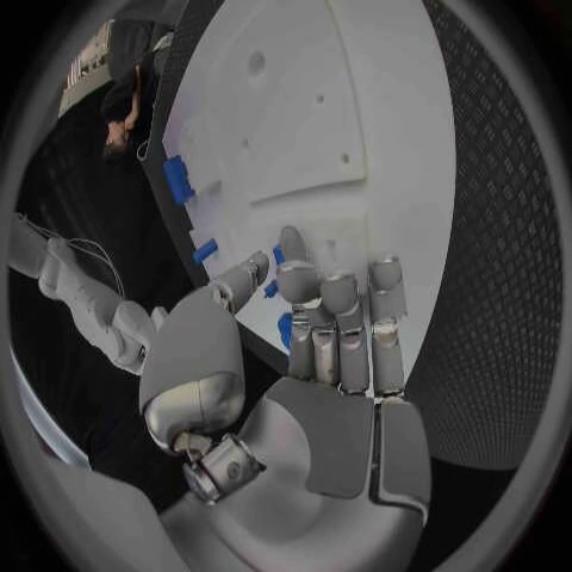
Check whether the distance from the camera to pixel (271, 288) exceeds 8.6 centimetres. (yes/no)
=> yes
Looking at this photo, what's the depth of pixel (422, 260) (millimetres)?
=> Its depth is about 83 millimetres.
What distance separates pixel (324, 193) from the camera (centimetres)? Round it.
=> I'd say 10 centimetres.
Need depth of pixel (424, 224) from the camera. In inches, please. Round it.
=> I'd say 3 inches.
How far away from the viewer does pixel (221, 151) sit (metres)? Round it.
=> Somewhere near 0.14 metres.
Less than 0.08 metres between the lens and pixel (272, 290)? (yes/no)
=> no
